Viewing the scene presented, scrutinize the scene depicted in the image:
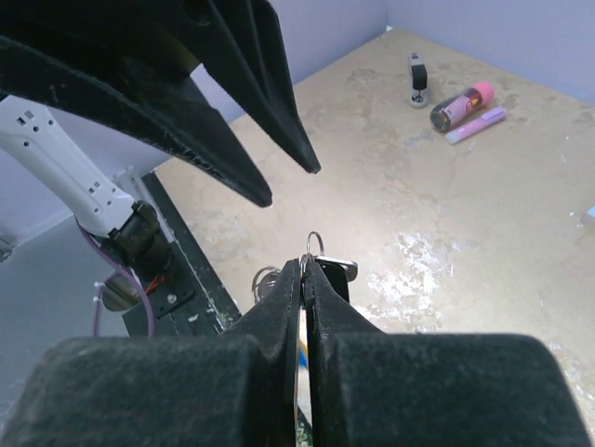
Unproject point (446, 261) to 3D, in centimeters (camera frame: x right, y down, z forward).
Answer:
(20.8, 4.7, 52.8)

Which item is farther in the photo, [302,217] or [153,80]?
[302,217]

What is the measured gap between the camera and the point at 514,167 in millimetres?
600

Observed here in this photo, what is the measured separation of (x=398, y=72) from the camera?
82.3 cm

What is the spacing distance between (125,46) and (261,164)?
0.606 metres

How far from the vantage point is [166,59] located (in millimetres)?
149

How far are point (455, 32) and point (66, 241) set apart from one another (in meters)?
0.938

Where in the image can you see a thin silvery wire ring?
[312, 250]

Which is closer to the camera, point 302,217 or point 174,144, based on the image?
point 174,144

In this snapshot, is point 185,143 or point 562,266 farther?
point 562,266

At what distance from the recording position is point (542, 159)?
597 mm

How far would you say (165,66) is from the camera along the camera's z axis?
0.496 ft

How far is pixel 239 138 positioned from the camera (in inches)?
31.57

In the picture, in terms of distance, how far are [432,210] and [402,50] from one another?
1.615 feet

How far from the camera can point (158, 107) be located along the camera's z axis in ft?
0.442

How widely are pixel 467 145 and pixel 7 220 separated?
899mm

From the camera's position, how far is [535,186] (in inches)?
22.41

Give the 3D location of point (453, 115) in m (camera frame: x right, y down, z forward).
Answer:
(0.268, -0.202, 0.650)
